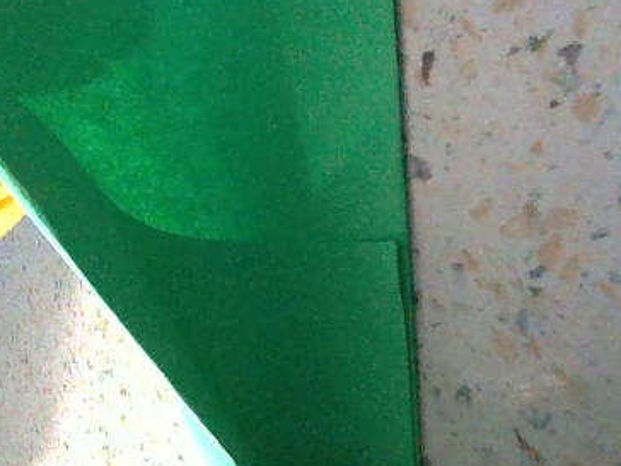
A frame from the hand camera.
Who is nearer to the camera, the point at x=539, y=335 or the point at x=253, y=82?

point at x=539, y=335

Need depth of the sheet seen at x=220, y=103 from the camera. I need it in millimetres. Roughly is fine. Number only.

96

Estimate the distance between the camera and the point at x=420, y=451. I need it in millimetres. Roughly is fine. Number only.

82

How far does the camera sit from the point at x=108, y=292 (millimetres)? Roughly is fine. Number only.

95

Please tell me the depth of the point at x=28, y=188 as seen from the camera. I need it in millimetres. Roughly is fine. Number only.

94

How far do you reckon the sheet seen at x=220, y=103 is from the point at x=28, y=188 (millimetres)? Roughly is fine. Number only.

31

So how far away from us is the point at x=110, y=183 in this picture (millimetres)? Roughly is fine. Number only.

104

